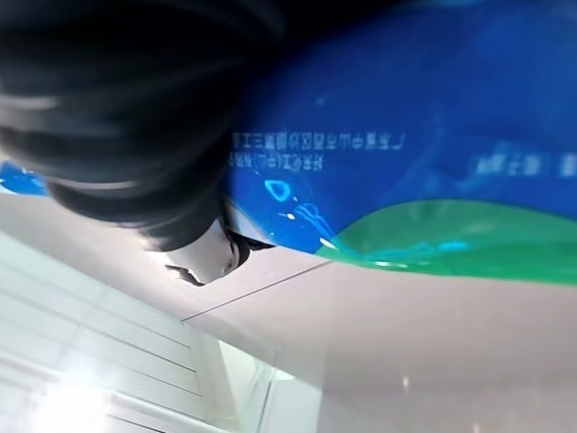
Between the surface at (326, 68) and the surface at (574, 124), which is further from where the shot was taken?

the surface at (326, 68)

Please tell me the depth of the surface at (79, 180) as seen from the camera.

roughly 70 mm

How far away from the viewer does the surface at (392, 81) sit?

roughly 72 mm

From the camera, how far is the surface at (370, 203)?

roughly 71 mm

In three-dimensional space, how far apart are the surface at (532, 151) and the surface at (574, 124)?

roughly 6 mm

